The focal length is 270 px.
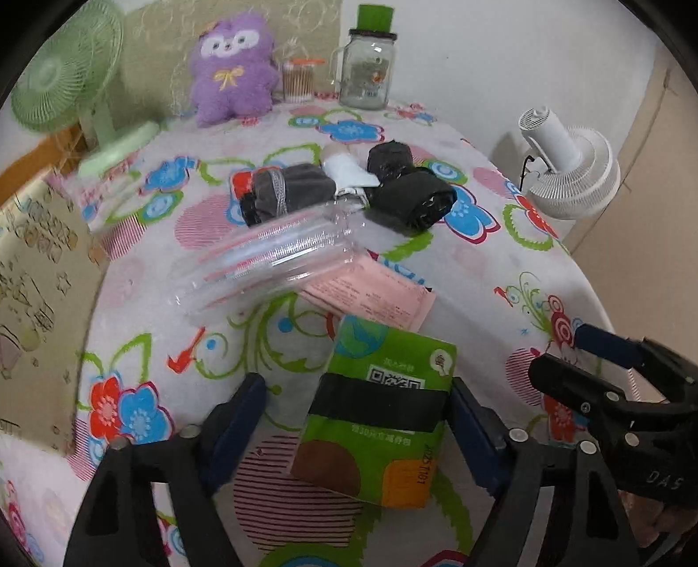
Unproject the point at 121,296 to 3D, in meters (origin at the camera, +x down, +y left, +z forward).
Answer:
(0.005, 0.155, 0.136)

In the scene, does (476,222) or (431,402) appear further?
(476,222)

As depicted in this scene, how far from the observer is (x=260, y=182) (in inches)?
6.05

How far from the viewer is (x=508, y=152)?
607 millimetres

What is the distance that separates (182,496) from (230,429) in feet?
0.10

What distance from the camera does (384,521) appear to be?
3.18 inches

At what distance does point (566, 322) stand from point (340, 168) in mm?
207

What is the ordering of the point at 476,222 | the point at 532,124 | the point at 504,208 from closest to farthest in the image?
the point at 476,222 < the point at 504,208 < the point at 532,124

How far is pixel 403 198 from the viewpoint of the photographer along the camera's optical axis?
15.9 cm

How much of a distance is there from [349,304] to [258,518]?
0.11m

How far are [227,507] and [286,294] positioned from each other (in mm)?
114

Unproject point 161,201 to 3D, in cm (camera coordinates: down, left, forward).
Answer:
(-7.8, 17.1, 19.7)

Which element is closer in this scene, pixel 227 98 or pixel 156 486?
pixel 156 486

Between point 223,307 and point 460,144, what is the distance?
35.2 cm

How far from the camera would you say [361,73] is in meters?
0.31

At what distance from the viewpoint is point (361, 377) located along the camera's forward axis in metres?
0.10

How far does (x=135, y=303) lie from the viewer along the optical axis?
13.4 centimetres

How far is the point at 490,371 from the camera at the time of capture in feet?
0.42

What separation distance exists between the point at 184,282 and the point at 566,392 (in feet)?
0.61

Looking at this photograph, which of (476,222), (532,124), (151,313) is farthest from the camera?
(532,124)

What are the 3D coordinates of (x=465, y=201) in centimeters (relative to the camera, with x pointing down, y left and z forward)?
(-7.5, -10.4, 22.1)

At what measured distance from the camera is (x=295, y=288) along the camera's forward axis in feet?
0.46
